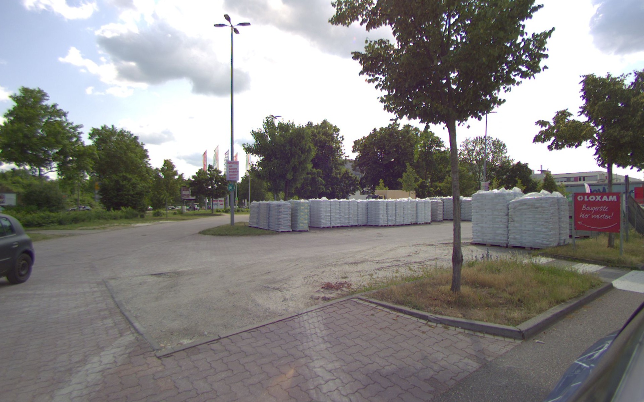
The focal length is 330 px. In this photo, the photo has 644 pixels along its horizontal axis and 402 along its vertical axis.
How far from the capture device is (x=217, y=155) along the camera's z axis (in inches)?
2374

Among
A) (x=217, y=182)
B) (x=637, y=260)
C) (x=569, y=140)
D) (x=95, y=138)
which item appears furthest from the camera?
(x=95, y=138)

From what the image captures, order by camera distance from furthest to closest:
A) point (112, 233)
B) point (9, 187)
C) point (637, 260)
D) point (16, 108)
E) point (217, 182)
point (9, 187)
point (217, 182)
point (16, 108)
point (112, 233)
point (637, 260)

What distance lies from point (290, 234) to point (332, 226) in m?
5.45

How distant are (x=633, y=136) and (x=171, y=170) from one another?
36579mm

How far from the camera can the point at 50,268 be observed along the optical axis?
26.6ft

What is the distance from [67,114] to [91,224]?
24682 mm

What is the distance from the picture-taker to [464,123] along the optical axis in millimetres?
5319

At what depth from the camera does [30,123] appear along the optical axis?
121ft

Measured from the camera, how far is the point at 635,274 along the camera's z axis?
692 cm

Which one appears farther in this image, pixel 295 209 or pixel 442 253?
pixel 295 209

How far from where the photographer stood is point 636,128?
28.9ft

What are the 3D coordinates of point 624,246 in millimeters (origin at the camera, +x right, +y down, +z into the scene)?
(9041, 1409, 9801)

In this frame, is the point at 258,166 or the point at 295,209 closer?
the point at 295,209

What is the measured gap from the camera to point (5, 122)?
109ft

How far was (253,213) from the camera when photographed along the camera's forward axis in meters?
20.3

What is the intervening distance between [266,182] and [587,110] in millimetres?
16746

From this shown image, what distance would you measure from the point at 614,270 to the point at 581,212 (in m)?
2.39

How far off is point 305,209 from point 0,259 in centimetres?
1375

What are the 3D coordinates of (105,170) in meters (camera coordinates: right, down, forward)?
(-31.66, -3.78, 49.56)

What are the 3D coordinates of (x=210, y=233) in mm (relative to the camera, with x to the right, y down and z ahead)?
(-5381, 1776, 16732)

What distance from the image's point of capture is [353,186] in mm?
73150

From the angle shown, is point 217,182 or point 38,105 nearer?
point 38,105
